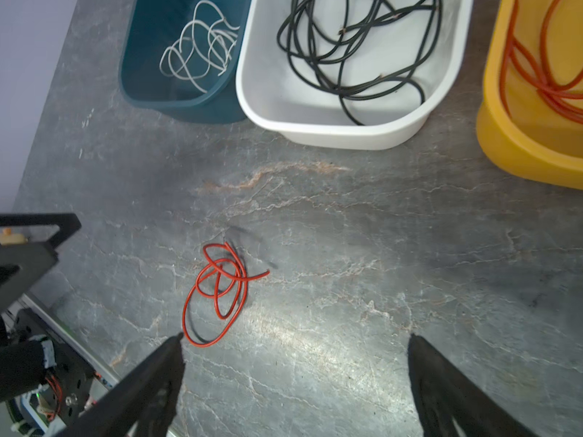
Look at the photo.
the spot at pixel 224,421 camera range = 0.251m.
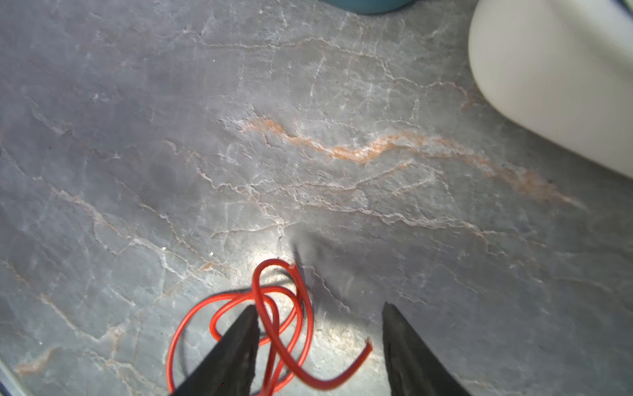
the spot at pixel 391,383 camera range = 0.082m.
